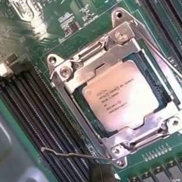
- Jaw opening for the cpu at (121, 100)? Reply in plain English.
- 4.3 cm
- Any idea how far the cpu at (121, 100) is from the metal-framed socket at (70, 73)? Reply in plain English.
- Approximately 4.0 cm.
